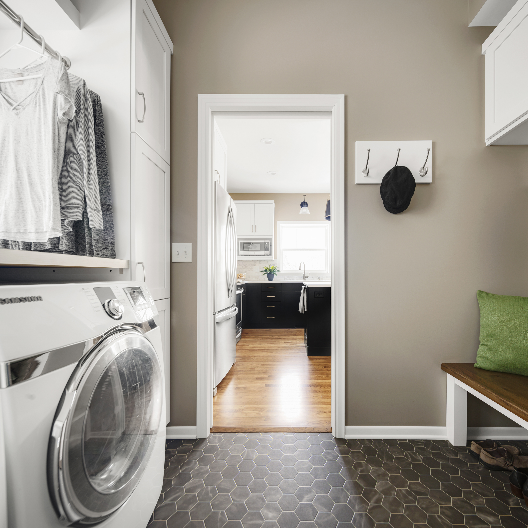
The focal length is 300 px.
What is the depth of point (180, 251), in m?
1.831
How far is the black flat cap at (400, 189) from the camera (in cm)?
173.3
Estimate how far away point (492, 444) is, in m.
1.649
